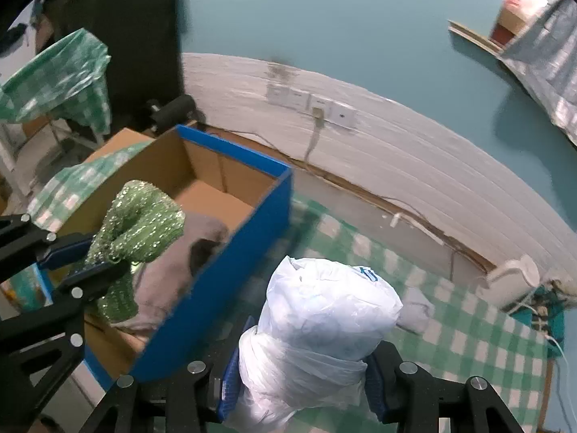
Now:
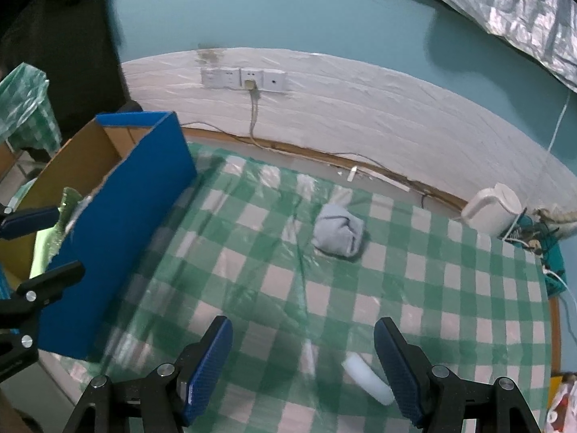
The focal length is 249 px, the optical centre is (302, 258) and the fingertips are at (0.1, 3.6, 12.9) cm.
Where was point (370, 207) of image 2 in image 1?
[435, 288]
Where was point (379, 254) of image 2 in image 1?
[435, 330]
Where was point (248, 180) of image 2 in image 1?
[342, 245]
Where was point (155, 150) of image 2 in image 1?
[271, 205]
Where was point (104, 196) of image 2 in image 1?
[222, 255]
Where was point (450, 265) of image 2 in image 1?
[482, 342]
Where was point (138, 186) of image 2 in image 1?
[248, 241]
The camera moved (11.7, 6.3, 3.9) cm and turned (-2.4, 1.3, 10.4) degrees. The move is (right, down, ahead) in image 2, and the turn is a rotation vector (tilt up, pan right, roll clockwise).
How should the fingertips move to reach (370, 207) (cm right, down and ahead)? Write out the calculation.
Match in image 1: (435, 288)
Lens distortion: too large to triangulate
Depth by eye ~ 31.6 cm
Right of the camera ~ 9.0 cm
Down from the camera ~ -6.7 cm
Offset = (right, down, depth) - fingertips = (9.0, -6.7, 31.6) - (0.1, 3.6, 12.9) = (8.9, -10.3, 18.7) cm
Between the fingers? no
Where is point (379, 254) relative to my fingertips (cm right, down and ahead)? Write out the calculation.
Match in image 1: (435, 330)
Lens distortion: too large to triangulate
Depth by eye ~ 30.0 cm
Right of the camera ~ 9.6 cm
Down from the camera ~ -0.4 cm
Offset = (right, down, depth) - fingertips = (9.6, -0.4, 30.0) - (0.1, 3.6, 12.9) = (9.5, -4.0, 17.1) cm
Between the fingers? no
